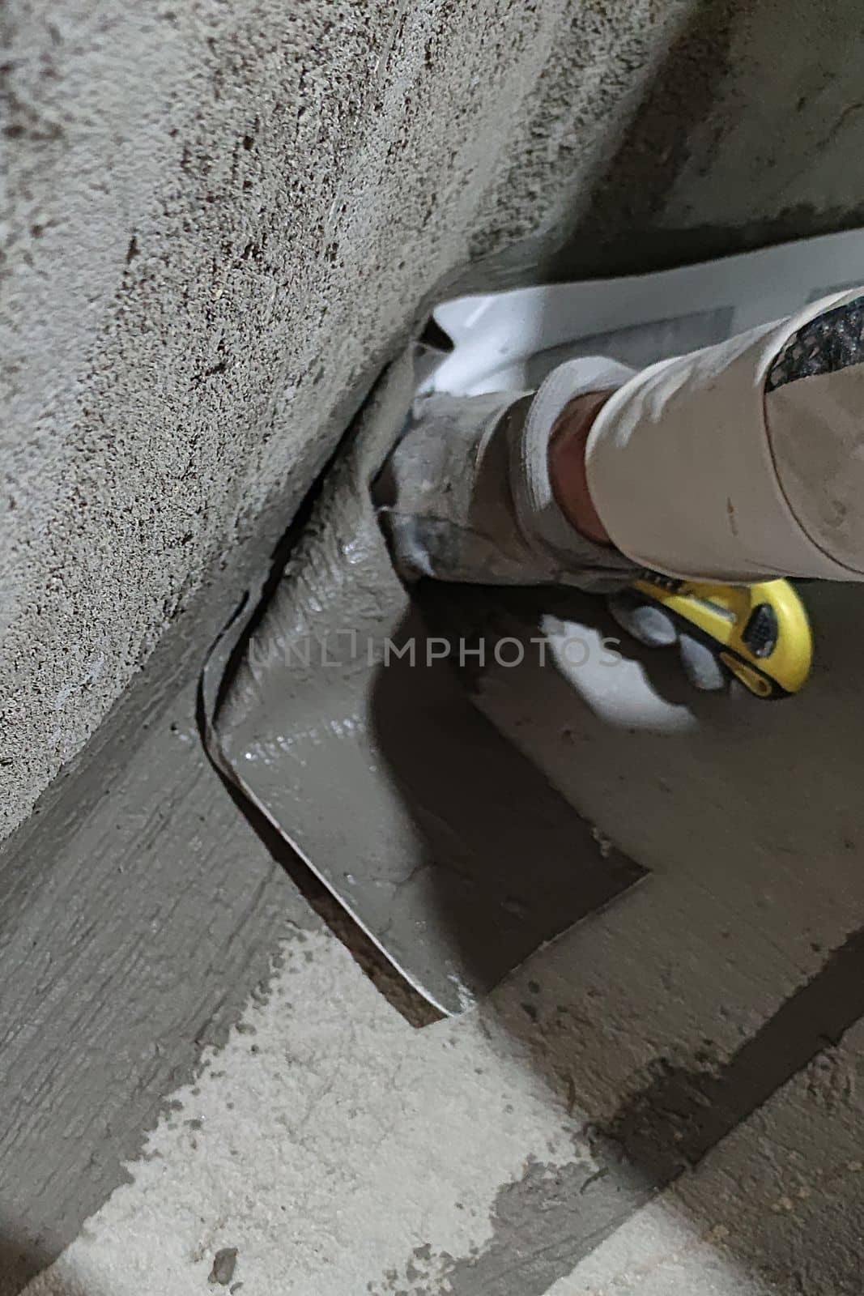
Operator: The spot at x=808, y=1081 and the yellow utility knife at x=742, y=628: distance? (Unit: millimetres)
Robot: 226 millimetres.
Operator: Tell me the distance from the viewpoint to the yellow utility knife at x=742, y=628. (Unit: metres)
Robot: 0.639 metres.
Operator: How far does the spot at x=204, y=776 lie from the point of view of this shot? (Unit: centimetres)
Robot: 60.9 centimetres.
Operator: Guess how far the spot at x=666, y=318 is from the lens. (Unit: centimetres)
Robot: 68.6 centimetres.
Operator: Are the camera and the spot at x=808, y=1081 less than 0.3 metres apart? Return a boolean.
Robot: False
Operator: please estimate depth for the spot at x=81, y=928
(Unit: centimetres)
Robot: 57.4 centimetres.
